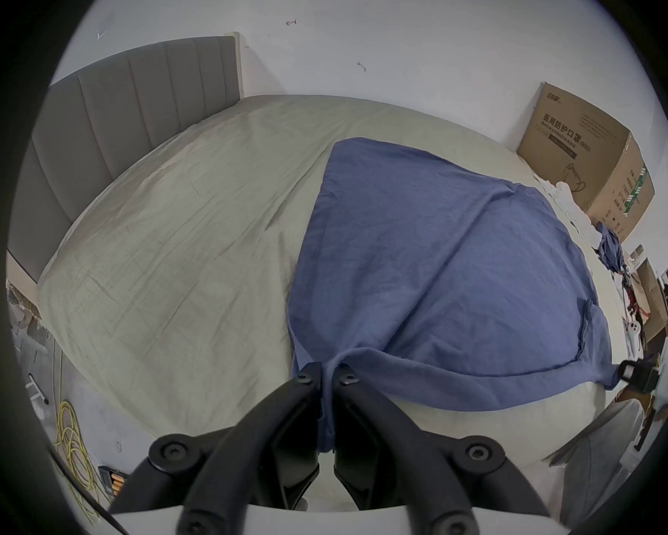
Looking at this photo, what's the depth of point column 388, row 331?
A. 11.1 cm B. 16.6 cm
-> B
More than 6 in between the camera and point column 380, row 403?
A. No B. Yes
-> A
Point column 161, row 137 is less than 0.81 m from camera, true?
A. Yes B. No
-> A
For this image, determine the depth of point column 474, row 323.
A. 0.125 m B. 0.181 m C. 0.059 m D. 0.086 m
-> B
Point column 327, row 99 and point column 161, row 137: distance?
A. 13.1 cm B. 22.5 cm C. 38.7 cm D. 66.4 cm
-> D
